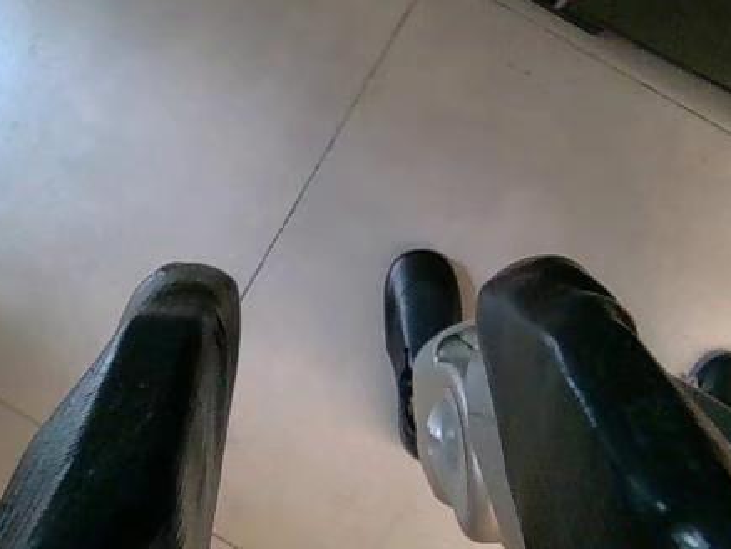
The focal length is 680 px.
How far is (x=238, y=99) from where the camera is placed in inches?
25.16

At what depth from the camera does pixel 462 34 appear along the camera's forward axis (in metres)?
0.64

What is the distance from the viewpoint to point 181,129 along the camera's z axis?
64.2 centimetres

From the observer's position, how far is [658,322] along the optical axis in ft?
2.15

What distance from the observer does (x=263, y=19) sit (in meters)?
0.63

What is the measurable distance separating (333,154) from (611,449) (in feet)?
1.95

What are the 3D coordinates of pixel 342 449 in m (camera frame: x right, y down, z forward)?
(-0.024, 0.171, 0.673)

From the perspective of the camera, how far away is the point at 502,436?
10.0 centimetres

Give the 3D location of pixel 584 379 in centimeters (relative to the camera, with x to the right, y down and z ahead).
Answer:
(2.2, 1.1, 7.2)

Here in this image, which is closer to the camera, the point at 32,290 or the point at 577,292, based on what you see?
the point at 577,292

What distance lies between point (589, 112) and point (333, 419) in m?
0.38

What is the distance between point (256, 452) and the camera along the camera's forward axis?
677mm

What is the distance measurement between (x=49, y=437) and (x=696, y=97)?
68.6 cm

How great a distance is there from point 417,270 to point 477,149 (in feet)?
0.41

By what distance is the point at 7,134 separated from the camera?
64.7 cm

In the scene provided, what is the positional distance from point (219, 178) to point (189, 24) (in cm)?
14.9

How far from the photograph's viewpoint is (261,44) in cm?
63.6

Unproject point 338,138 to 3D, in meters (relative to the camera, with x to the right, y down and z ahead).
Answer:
(-0.026, -0.129, 0.642)

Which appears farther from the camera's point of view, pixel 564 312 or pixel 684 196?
pixel 684 196

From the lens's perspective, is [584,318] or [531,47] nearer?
[584,318]

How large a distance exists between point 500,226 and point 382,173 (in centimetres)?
12.1
